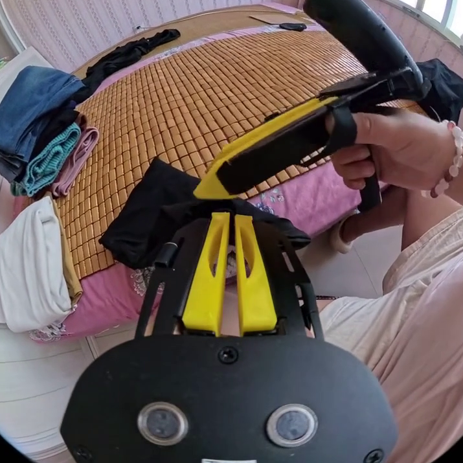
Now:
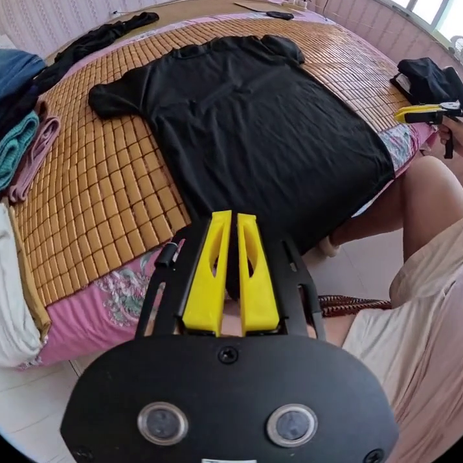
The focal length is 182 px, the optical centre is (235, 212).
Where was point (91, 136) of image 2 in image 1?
[127, 145]
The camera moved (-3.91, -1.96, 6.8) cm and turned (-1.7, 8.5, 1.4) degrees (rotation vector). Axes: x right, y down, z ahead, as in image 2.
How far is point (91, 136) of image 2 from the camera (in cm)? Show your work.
Match in image 1: (127, 145)
Lens distortion: too large to triangulate
Estimated depth ≈ 34.8 cm
